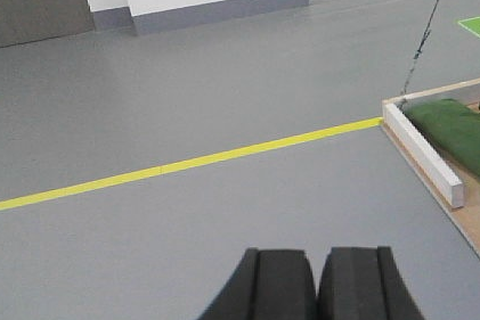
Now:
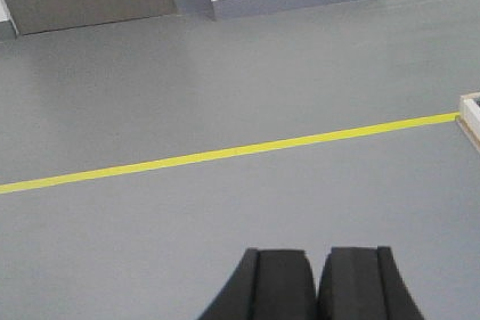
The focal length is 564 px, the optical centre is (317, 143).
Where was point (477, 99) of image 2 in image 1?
[397, 103]
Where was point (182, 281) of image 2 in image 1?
[108, 309]
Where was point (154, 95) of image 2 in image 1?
[74, 116]
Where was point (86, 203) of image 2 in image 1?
[2, 235]
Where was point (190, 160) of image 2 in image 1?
[114, 181]
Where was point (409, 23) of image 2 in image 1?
[333, 31]
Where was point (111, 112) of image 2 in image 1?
[27, 137]
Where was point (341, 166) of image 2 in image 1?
[269, 178]
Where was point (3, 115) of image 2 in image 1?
out of view
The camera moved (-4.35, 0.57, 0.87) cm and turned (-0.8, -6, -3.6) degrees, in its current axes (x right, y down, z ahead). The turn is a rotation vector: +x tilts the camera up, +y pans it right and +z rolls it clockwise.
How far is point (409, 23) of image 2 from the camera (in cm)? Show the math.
Match in image 1: (333, 31)
Lens distortion: small
With the camera's turn undone = (333, 31) rotated by (0.8, 6, 3.6) degrees = (400, 25)
Parallax in x = 400 - 409 = -9 px, too small to triangulate
Depth ≈ 270.6 cm
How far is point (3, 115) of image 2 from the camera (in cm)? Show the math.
Match in image 1: out of view, so can't triangulate
Depth ≈ 237.6 cm
